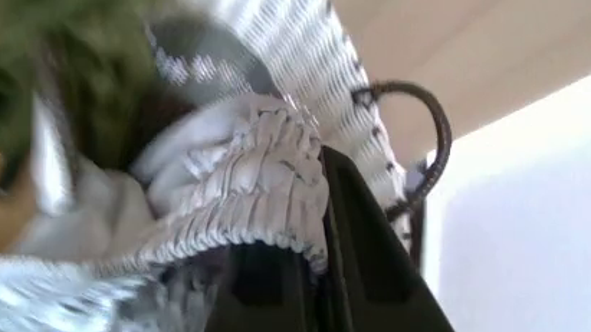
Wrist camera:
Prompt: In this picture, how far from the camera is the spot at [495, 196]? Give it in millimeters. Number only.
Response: 894

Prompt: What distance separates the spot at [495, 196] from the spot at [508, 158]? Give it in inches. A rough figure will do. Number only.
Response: 3

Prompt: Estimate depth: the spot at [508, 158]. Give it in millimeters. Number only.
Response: 895

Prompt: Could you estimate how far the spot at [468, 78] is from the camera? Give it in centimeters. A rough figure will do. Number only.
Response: 85

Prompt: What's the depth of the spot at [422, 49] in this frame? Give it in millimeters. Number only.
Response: 821

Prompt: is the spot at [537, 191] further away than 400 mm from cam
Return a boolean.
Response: true

